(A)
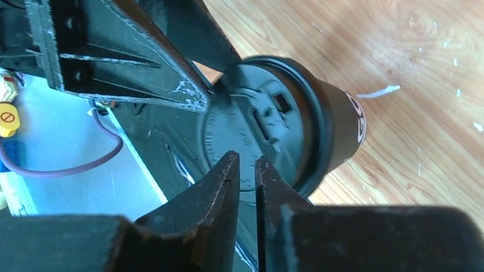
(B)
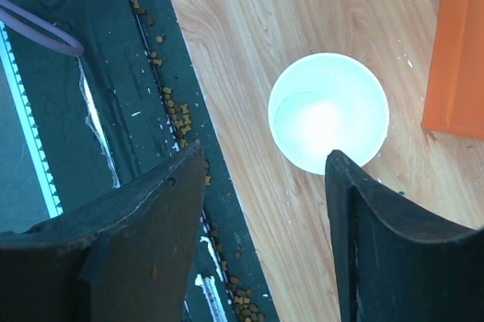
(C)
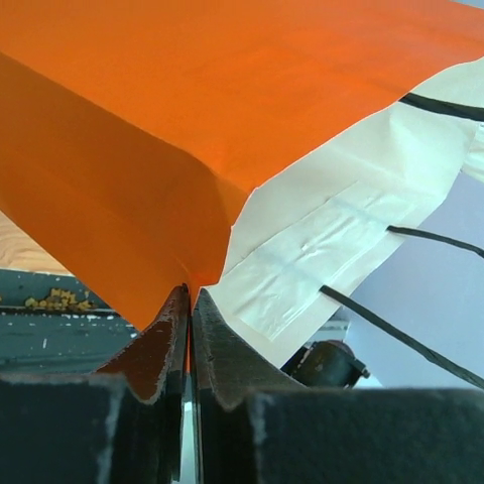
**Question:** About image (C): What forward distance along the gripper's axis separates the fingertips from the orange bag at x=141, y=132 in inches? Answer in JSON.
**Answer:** {"estimate_in": 0.5}

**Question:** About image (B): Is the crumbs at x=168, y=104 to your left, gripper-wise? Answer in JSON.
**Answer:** {"estimate": true}

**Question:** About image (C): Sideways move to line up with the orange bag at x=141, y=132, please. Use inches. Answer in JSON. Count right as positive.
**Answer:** {"right_in": -0.5}

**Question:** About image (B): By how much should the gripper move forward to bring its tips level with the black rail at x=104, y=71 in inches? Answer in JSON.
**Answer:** {"estimate_in": 7.3}

